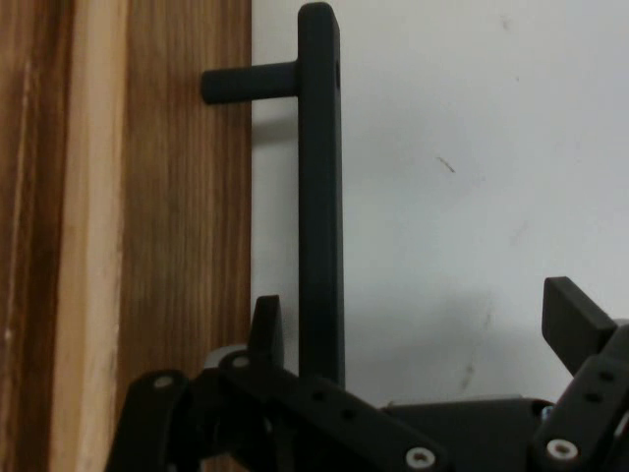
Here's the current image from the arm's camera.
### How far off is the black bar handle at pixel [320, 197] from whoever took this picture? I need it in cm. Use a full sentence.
The estimated depth of the black bar handle at pixel [320, 197] from the camera is 20.8cm.

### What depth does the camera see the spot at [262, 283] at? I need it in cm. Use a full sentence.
The camera sees the spot at [262, 283] at a depth of 26.0cm.

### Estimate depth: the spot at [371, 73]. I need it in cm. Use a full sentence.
Seen from the camera, the spot at [371, 73] lies at a depth of 27.3cm.

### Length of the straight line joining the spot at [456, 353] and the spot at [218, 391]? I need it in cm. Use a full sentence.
The vector from the spot at [456, 353] to the spot at [218, 391] has a length of 13.9cm.

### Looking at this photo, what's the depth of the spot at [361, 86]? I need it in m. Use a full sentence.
In this image, the depth of the spot at [361, 86] is roughly 0.273m.

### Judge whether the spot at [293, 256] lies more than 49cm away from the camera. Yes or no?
no

